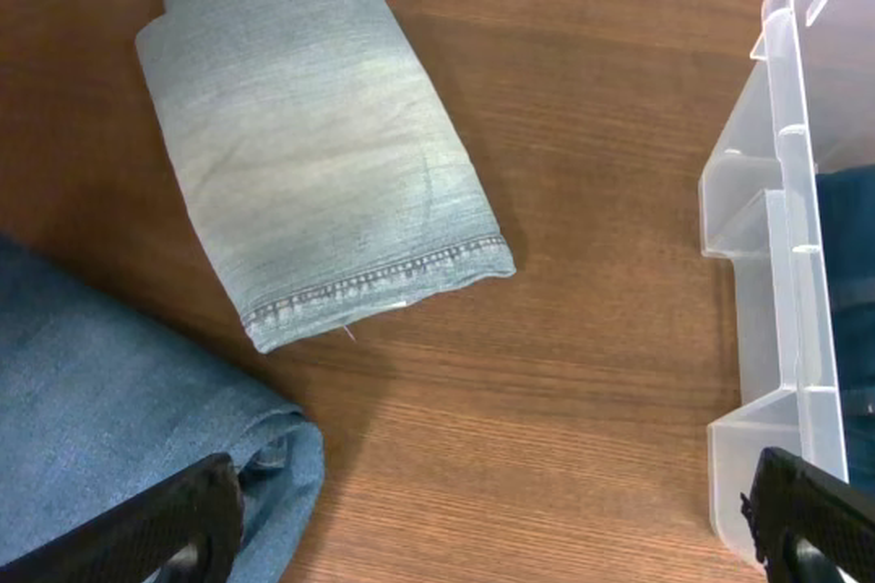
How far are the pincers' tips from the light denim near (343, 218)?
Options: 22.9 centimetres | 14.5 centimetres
22.9 centimetres
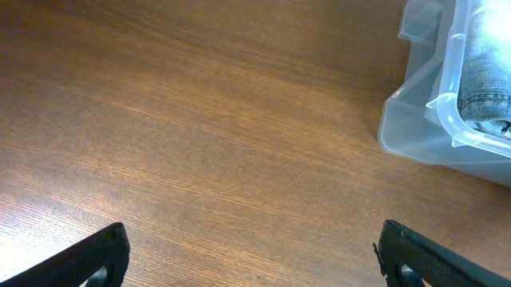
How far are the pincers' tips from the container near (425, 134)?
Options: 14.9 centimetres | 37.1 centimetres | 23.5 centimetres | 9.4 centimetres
23.5 centimetres
